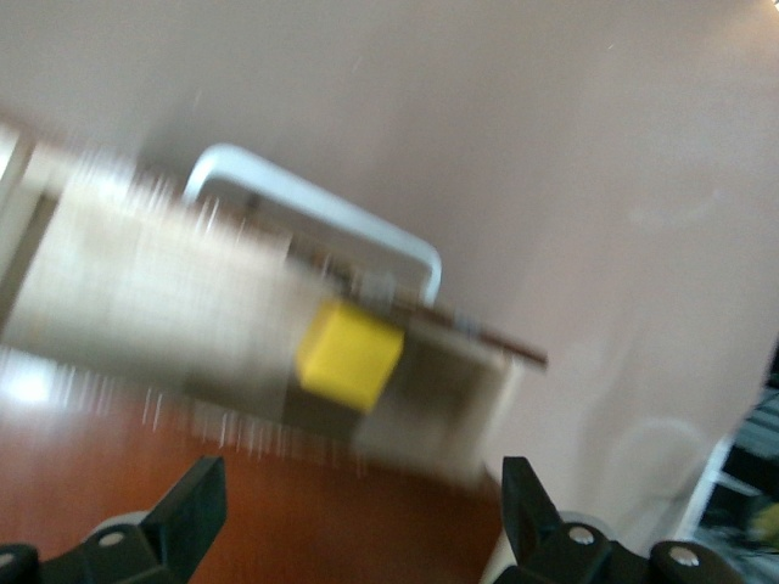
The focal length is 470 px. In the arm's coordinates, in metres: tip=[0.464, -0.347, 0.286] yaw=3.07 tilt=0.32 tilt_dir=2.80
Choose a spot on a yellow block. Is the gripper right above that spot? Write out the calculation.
Yellow block: pixel (351, 355)
Spot straight below the gripper: (309, 363)
Gap right in the image ≈ 0.025 m
Gap up in the image ≈ 0.003 m
Image right, in the arm's axes = (cos(yaw), sin(yaw)) = (cos(3.07), sin(3.07)) = (-0.997, 0.072)
Image up, in the arm's axes = (-sin(yaw), cos(yaw)) = (-0.072, -0.997)
Move = gap right × image right + gap up × image up = 0.025 × (-0.997, 0.072) + 0.003 × (-0.072, -0.997) = (-0.025, -0.001) m
New position = tip + move = (0.464, -0.347) + (-0.025, -0.001) = (0.439, -0.348) m
Distance to move = √((-0.025)² + (-0.001)²) = 0.025 m
Lined up (within 0.02 m)? 0.025 ≥ 0.02, so no
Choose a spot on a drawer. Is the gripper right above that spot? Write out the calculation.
Drawer: pixel (135, 293)
Spot straight below the gripper: (309, 363)
Gap right in the image ≈ -0.096 m
Gap up in the image ≈ 0.047 m
Image right, in the arm's axes = (cos(yaw), sin(yaw)) = (cos(3.07), sin(3.07)) = (-0.997, 0.072)
Image up, in the arm's axes = (-sin(yaw), cos(yaw)) = (-0.072, -0.997)
Move = gap right × image right + gap up × image up = -0.096 × (-0.997, 0.072) + 0.047 × (-0.072, -0.997) = (0.092, -0.054) m
New position = tip + move = (0.464, -0.347) + (0.092, -0.054) = (0.556, -0.401) m
Distance to move = √(0.092² + (-0.054)²) = 0.107 m
Lined up (within 0.02 m)? 0.107 ≥ 0.02, so no
